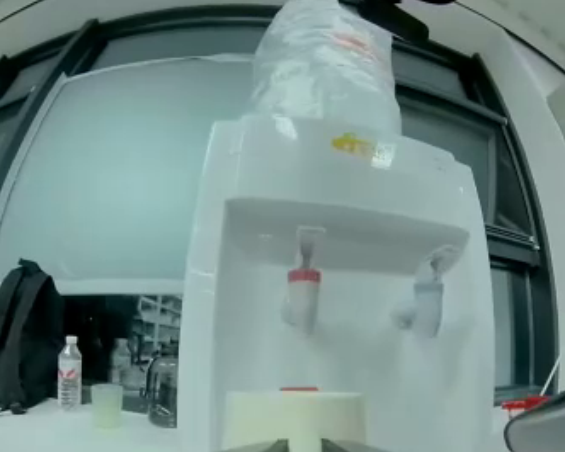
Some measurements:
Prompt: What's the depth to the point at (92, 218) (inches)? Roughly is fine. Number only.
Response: 36

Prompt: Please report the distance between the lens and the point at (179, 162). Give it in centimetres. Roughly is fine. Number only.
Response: 102

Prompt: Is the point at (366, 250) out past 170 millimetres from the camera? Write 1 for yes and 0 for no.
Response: 1

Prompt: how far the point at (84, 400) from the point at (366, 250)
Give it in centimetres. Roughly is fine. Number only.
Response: 94

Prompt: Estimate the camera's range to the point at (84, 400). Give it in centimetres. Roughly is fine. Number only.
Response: 58

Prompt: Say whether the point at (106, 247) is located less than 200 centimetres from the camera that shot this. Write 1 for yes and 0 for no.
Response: 1

